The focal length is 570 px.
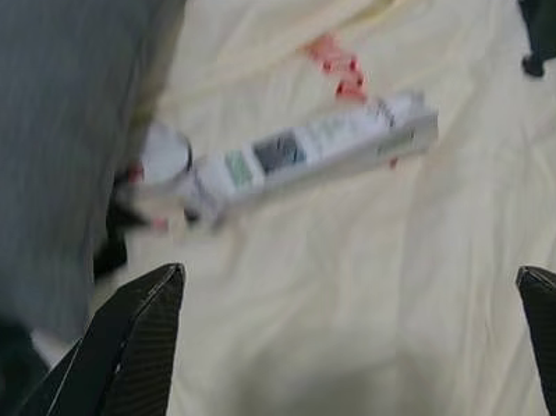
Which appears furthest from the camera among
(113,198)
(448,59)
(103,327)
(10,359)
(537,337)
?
(448,59)

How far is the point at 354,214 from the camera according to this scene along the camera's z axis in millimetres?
320

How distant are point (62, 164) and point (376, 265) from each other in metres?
0.165

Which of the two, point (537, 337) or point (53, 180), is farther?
point (53, 180)

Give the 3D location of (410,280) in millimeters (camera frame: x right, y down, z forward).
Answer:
(71, 39, 304)

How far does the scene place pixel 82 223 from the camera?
0.824ft

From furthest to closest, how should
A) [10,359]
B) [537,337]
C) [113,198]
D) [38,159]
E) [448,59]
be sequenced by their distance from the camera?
[448,59], [113,198], [10,359], [38,159], [537,337]

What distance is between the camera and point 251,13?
40.8 centimetres

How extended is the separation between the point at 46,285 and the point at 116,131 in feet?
0.322

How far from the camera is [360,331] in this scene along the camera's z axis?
293 millimetres

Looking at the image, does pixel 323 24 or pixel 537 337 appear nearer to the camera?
pixel 537 337

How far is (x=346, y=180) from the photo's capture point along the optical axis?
0.330 metres

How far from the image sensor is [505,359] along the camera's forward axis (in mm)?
295

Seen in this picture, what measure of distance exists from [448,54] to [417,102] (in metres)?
0.083

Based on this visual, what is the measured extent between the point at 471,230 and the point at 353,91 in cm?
12.3

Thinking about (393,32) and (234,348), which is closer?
(234,348)

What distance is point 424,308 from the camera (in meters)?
0.298

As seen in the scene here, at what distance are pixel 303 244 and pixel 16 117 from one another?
152mm

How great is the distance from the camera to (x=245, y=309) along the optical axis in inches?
11.67

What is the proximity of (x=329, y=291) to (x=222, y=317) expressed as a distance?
57mm

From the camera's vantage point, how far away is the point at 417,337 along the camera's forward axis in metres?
0.293

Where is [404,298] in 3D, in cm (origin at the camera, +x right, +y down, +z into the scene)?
(6.7, 4.8, 30.0)

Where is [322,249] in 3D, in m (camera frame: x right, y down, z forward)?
(0.024, 0.023, 0.310)
